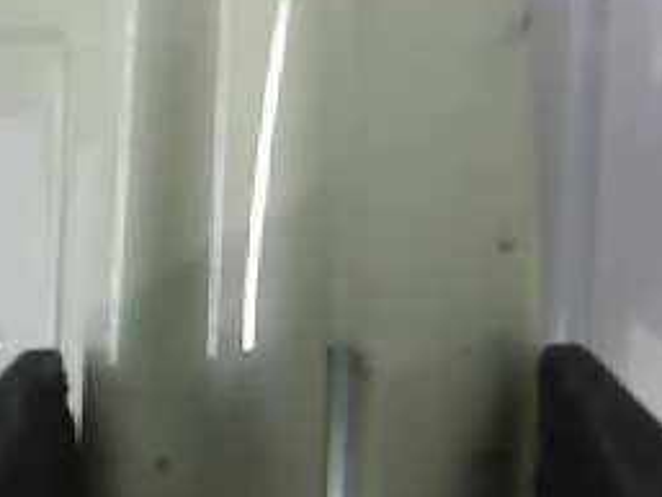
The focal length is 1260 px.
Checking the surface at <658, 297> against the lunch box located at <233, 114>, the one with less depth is the lunch box located at <233, 114>.
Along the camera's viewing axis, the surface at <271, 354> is 9.5 centimeters out.
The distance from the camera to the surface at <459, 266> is 10.1 centimeters.
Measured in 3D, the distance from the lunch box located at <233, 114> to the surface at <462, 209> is 2.0 centimeters.
